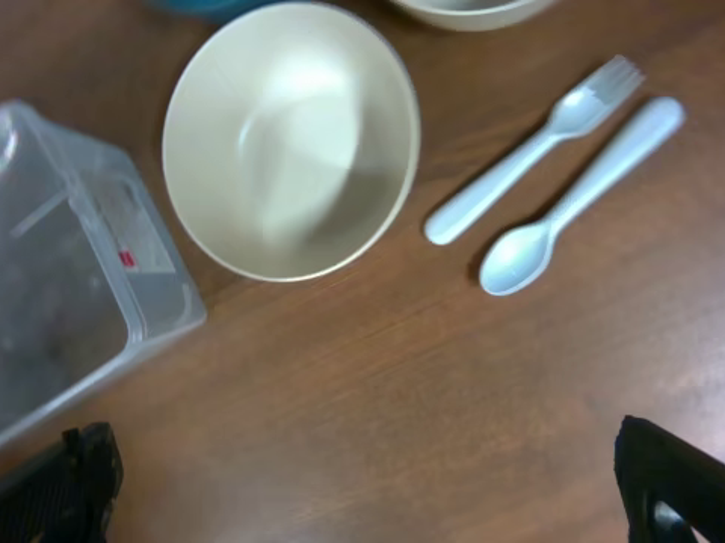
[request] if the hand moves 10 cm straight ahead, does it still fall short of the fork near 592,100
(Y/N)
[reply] Y.
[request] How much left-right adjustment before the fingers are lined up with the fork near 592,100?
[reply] From here, 14.9 cm to the right.
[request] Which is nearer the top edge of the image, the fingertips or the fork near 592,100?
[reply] The fork near 592,100 is nearer the top of the image than the fingertips.
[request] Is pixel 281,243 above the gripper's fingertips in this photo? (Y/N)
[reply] Y.
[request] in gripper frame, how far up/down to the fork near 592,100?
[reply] Move the gripper 4.1 cm up.
